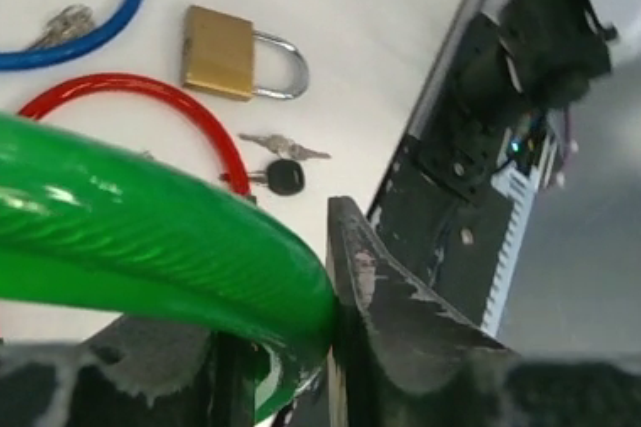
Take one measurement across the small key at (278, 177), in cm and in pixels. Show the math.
Actual size ≈ 3.9 cm
Endpoints: (250, 177), (304, 177)
Size in the image = 304 - 250 = 54 px
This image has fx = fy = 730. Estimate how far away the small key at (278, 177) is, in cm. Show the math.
Distance = focal length × actual size / size in the image = 730 × 3.9 / 54 = 52.7 cm
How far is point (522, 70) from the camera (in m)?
0.550
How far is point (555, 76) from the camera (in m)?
0.537
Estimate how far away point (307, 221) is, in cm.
11.9
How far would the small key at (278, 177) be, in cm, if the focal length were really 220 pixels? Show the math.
Distance = focal length × actual size / size in the image = 220 × 3.9 / 54 = 15.9 cm
